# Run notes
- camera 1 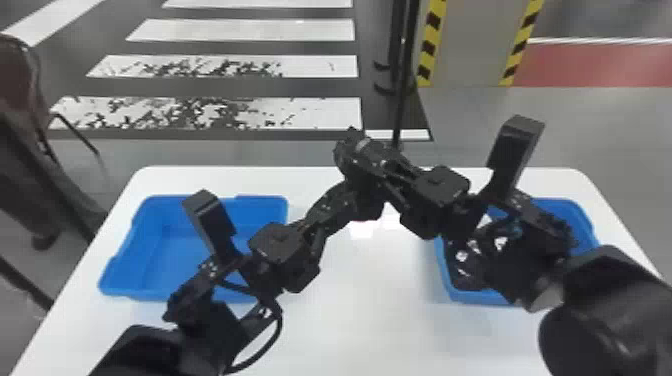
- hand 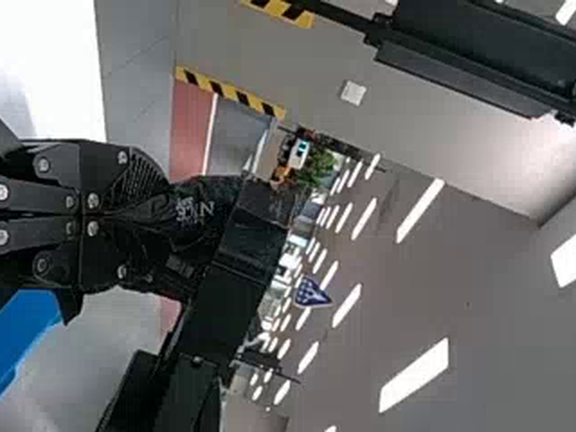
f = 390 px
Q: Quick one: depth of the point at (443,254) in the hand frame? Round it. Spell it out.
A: three hundred eighty-two centimetres
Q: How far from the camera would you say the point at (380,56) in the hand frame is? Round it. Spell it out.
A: one hundred fifty-eight centimetres
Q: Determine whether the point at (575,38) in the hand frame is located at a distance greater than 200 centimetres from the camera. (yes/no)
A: no
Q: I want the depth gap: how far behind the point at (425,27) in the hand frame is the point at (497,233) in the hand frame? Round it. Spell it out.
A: one hundred seventy centimetres
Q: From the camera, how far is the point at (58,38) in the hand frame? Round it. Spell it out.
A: forty-eight centimetres
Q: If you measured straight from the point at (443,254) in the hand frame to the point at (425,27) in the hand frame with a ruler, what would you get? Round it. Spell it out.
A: two hundred eighty-five centimetres
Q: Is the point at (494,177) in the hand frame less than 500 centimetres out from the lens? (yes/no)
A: yes
